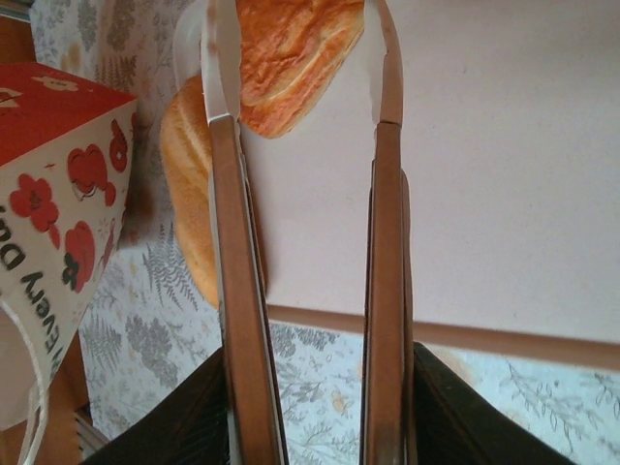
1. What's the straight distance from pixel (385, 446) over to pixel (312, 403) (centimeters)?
Approximately 25.5 centimeters.
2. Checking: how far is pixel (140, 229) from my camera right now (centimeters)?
Approximately 45.4 centimeters.
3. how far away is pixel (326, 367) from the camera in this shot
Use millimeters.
Approximately 292 millimeters.
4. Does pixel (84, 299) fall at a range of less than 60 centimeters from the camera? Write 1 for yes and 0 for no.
1
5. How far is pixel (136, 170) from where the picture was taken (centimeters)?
Approximately 44.0 centimeters.
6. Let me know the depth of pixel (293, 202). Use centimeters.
Approximately 28.6 centimeters.
